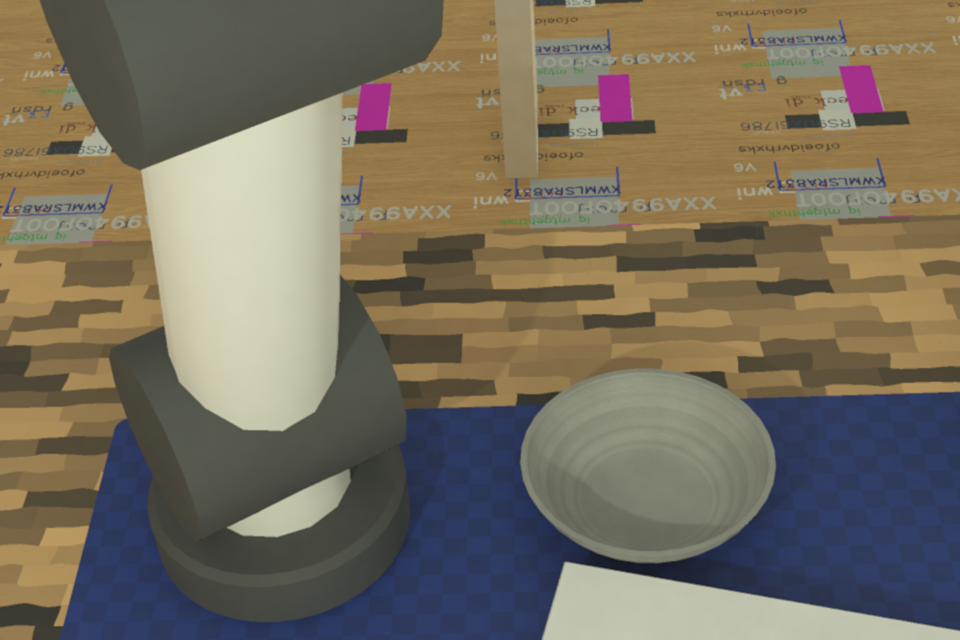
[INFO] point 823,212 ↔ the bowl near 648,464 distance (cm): 133.8
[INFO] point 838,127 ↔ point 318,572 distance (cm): 163.9
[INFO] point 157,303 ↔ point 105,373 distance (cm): 6.2
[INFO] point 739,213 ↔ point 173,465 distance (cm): 148.9
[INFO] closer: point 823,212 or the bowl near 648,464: bowl near 648,464
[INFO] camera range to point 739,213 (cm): 208.3
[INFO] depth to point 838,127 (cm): 221.2
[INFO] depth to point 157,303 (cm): 93.2
